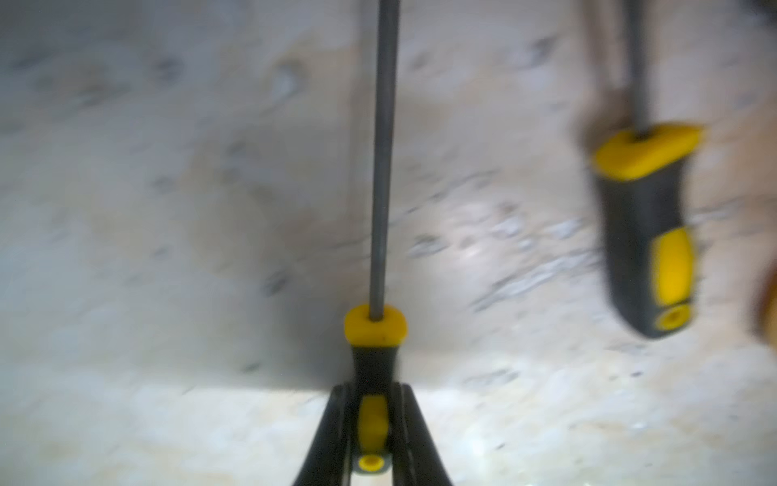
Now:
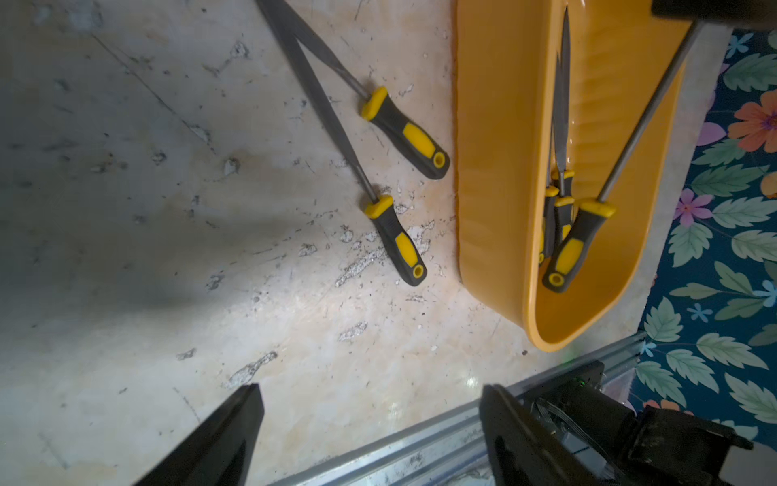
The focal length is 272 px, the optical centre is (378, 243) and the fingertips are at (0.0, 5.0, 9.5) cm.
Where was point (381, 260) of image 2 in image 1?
[575, 275]
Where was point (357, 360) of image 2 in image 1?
[489, 416]
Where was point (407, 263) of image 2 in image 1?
[656, 299]
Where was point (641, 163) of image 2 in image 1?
out of view
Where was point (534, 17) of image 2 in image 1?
out of view
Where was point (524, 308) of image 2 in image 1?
out of view
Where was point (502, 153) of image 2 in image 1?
out of view
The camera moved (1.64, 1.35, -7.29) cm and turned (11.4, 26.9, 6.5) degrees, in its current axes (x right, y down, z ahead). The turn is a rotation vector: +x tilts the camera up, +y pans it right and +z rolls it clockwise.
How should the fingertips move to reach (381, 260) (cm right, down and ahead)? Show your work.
Match in image 1: (575, 275)
Lens distortion: small
Without the rotation = (575, 275) rotated by (-11.4, -26.9, -6.5) degrees = (429, 308)
Parallax in x = 429 − 381 = 48 px
Pixels from centre = 429 − 378 = 51 px
Depth = (focal length × move right − pixels from centre × move ahead) ÷ parallax = (272 × 1.64 − 51 × (-7.29)) ÷ 48 = (446.08 − (-371.79)) ÷ 48 = 817.87 ÷ 48 = 17.0 cm
Right of the camera = (x − centre x) × depth ÷ focal length = (381 − 378) × 17.0 ÷ 272 = 0.2 cm
Down from the camera = (y − centre y) × depth ÷ focal length = (260 − 243) × 17.0 ÷ 272 = 1.1 cm
From the fingertips = (right, down, depth) − fingertips = (0.2, 1.1, 17.0) − (0.0, 5.0, 9.5) = (0.2, -3.9, 7.5) cm
Would closing now pinch that exact spot? no
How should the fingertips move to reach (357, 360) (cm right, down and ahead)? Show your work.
Match in image 1: (489, 416)
Lens distortion: small
Without the rotation = (489, 416) rotated by (-11.4, -26.9, -6.5) degrees = (384, 473)
Parallax in y = 473 − 360 = 113 px
Pixels from centre = 473 − 243 = 230 px
Depth = (focal length × move down − pixels from centre × move ahead) ÷ parallax = (272 × 1.35 − 230 × (-7.29)) ÷ 113 = (367.2 − (-1676.7)) ÷ 113 = 2043.9 ÷ 113 = 18.1 cm
Right of the camera ≈ -1.4 cm
Down from the camera ≈ 7.3 cm
From the fingertips = (right, down, depth) − fingertips = (-1.4, 7.3, 18.1) − (0.0, 5.0, 9.5) = (-1.4, 2.3, 8.6) cm
Would closing now pinch that exact spot? no
